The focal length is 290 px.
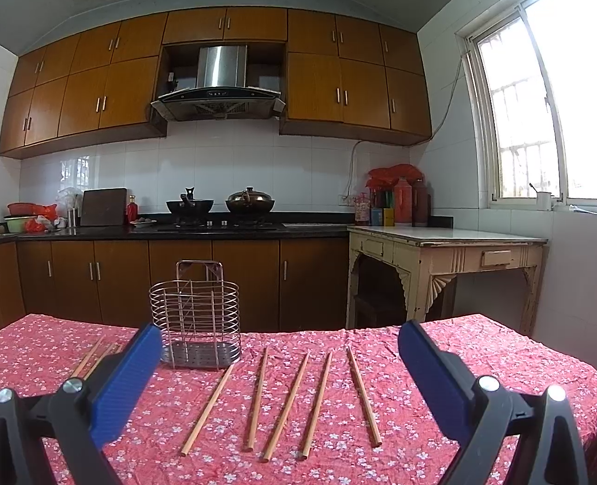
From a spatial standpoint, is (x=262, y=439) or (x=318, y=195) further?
(x=318, y=195)

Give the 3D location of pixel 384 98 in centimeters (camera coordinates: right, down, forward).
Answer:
(62.5, -102.3, 179.8)

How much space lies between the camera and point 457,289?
1684mm

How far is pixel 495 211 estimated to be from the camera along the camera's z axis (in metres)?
1.342

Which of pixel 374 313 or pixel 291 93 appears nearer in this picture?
pixel 374 313

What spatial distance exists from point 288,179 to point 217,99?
2.620 feet

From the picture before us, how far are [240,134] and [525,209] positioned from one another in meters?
1.938

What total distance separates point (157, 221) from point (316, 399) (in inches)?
75.78

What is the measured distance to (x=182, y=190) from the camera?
6.470ft

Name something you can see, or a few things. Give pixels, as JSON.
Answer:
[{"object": "holder", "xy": [196, 317]}, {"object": "table", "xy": [561, 361]}]

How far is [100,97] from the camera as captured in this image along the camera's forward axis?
1447 mm

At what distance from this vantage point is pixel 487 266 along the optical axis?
90.0 centimetres

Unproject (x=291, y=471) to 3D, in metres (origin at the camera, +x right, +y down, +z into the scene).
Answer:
(-0.003, 0.229, 0.219)

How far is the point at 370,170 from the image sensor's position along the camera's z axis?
7.208 ft

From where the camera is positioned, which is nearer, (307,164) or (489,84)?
(489,84)

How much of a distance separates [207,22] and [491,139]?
81.67 inches

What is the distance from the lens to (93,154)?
1.813 metres

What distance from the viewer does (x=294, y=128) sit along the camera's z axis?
190.0 centimetres
